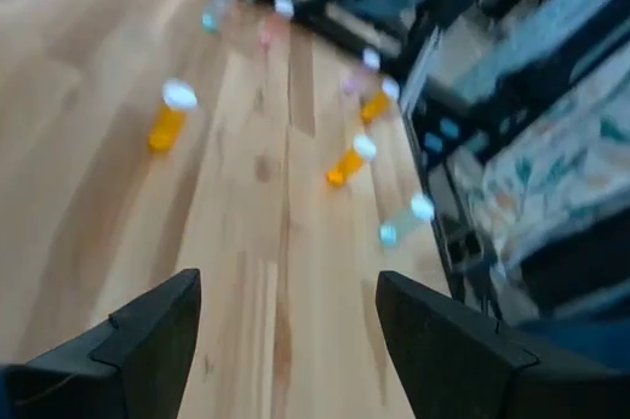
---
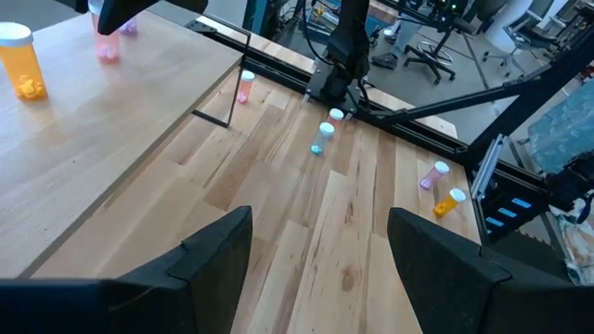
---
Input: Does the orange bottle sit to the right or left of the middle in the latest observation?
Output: Left
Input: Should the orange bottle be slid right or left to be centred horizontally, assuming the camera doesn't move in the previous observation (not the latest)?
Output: Right
